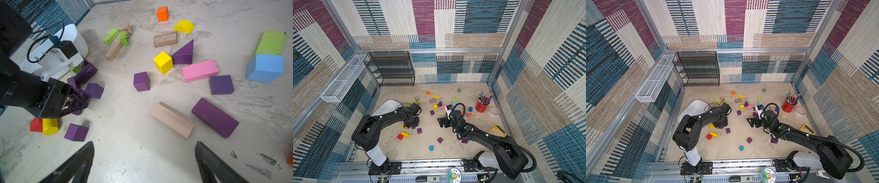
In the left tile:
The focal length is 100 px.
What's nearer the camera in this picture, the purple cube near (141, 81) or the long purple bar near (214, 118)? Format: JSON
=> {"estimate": "long purple bar"}
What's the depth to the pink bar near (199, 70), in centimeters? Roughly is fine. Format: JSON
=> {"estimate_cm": 20}
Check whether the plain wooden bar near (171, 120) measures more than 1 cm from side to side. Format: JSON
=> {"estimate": true}
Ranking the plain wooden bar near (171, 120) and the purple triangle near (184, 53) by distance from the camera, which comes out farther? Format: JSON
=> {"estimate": "purple triangle"}
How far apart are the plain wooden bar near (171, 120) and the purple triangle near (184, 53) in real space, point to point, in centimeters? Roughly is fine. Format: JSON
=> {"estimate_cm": 13}
